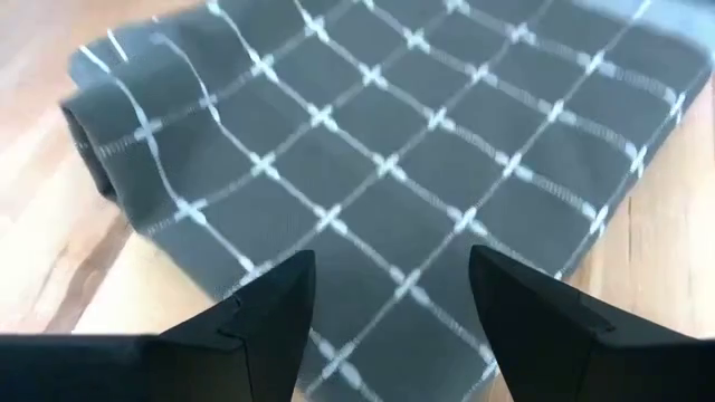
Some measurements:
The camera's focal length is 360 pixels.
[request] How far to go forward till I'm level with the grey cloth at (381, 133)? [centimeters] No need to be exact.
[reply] 7 cm
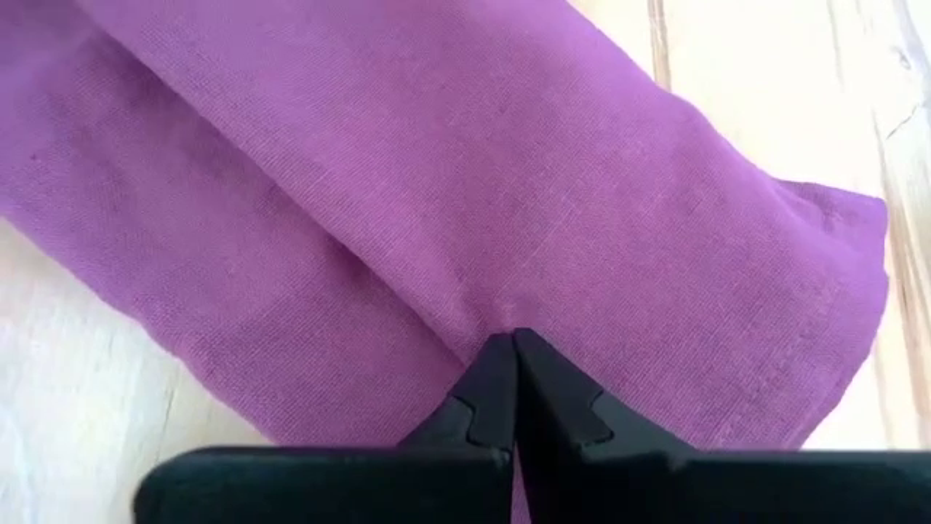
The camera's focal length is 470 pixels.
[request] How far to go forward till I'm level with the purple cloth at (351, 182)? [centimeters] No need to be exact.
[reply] 1 cm
